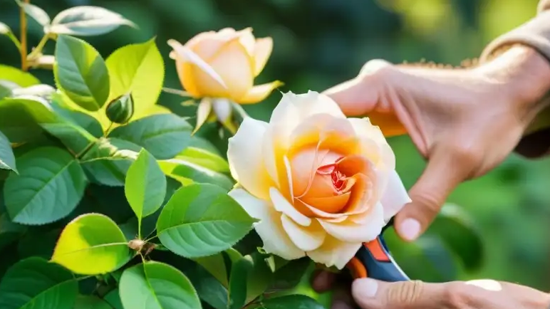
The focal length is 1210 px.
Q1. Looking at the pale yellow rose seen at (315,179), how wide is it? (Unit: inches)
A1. 3.9 inches

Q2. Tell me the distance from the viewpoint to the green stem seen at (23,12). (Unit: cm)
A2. 79.3 centimeters

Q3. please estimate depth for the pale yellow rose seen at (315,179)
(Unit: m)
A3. 0.693 meters

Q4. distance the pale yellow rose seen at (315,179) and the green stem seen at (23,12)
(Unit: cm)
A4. 23.4 centimeters

